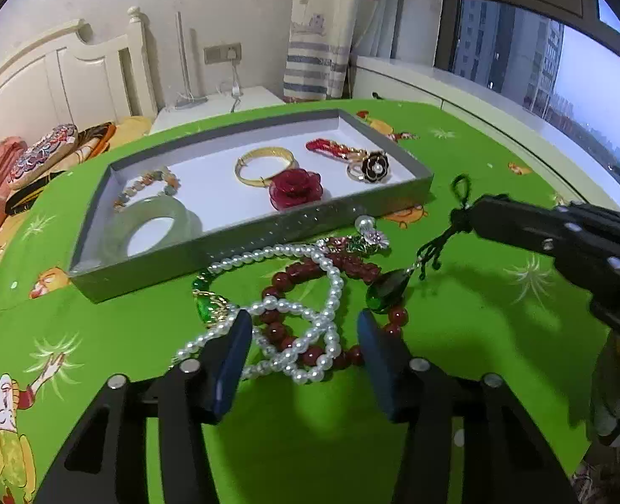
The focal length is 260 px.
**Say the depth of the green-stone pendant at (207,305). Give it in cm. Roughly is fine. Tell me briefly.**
Its depth is about 14 cm.

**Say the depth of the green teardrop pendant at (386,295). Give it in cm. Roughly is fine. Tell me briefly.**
Its depth is about 14 cm.

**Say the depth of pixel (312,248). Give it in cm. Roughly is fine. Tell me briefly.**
Its depth is about 16 cm.

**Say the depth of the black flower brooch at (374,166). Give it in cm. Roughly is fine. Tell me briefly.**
Its depth is about 22 cm.

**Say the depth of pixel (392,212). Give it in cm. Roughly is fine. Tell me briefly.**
Its depth is about 21 cm.

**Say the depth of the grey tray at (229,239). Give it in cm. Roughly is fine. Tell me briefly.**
Its depth is about 16 cm.

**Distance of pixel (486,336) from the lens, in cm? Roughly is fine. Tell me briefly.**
It's about 14 cm away.

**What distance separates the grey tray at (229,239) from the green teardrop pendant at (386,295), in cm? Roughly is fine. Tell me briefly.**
Looks like 10 cm.

